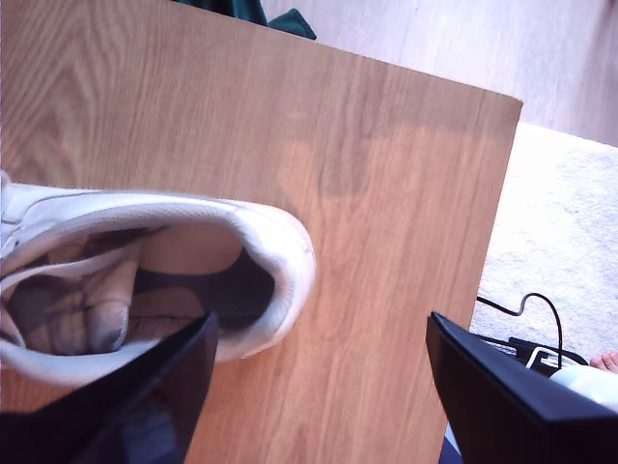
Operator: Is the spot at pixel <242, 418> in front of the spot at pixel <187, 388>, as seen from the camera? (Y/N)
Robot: N.
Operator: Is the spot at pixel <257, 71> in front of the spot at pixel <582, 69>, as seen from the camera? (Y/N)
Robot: Y.
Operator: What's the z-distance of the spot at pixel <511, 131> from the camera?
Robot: 285 mm.
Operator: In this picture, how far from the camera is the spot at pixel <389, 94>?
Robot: 282 mm.
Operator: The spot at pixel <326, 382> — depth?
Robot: 279 mm.
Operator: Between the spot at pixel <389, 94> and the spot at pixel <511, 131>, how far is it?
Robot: 83 mm.
